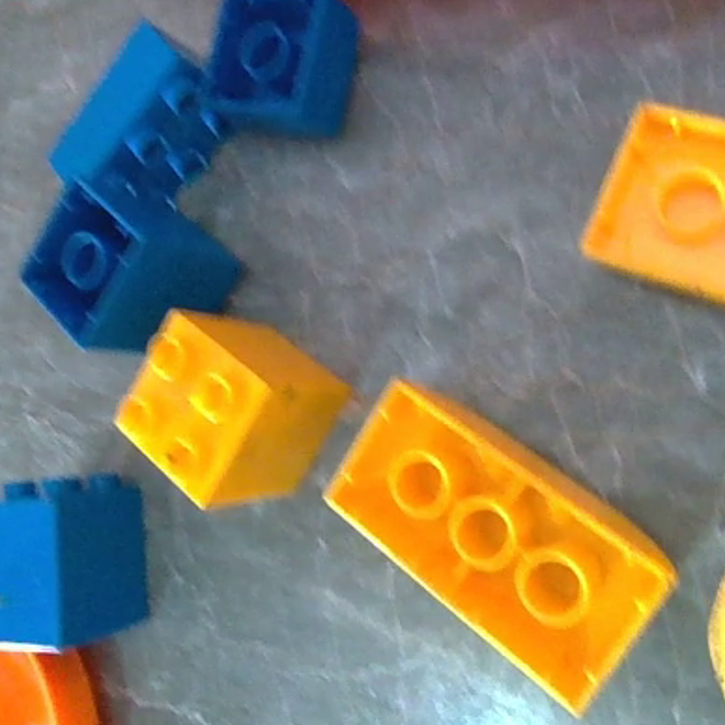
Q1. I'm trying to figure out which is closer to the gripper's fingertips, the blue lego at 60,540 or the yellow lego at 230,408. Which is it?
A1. yellow lego

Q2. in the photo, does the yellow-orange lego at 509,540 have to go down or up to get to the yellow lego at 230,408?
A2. up

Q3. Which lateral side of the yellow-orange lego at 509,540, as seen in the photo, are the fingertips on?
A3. left

